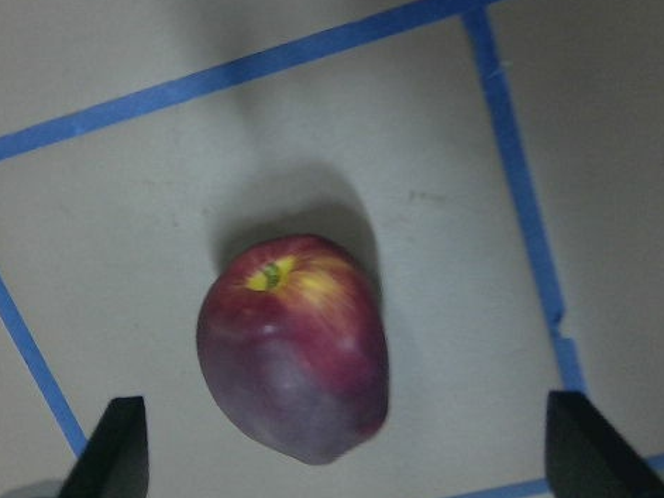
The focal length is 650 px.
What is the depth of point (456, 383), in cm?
30.6
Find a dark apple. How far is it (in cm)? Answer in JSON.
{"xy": [292, 350], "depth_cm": 23.6}
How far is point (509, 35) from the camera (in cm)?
25.3
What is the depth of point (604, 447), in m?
0.12
